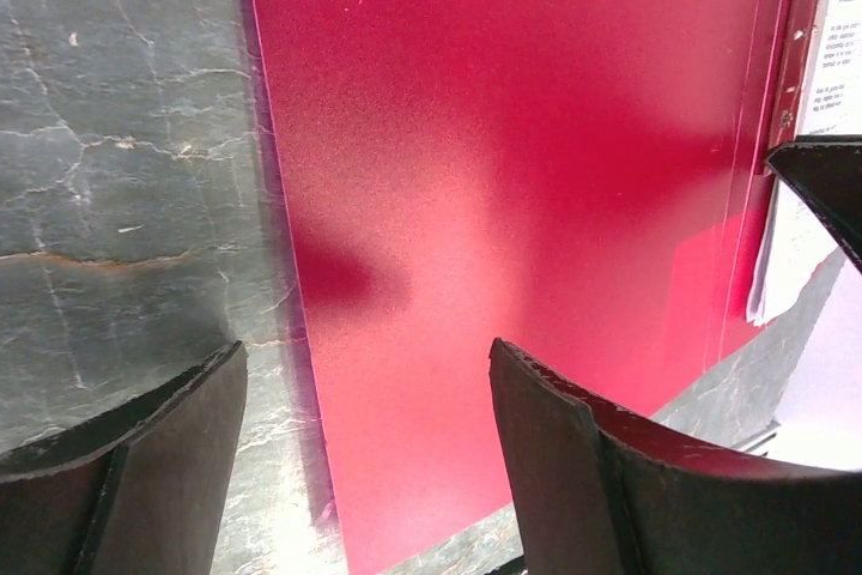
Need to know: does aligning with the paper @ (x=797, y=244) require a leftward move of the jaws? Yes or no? No
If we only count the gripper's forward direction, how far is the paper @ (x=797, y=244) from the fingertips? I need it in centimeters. 14.0 cm
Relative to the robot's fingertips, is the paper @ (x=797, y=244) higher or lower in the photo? Higher
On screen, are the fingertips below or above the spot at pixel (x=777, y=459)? Above
